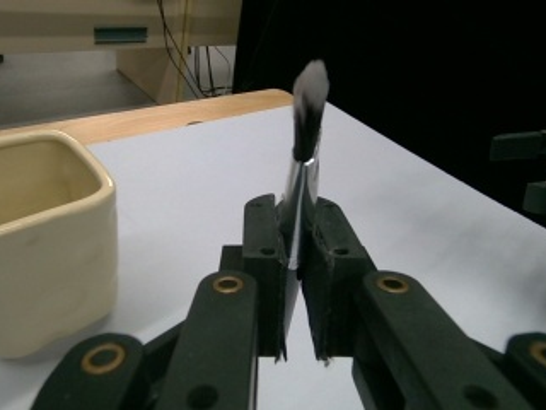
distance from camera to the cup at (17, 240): 6.3 inches
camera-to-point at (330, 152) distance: 20.4 inches
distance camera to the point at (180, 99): 67.7 inches
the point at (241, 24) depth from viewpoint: 55.7 inches
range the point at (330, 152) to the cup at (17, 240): 16.4 inches
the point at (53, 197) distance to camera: 9.5 inches
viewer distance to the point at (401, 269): 14.4 inches
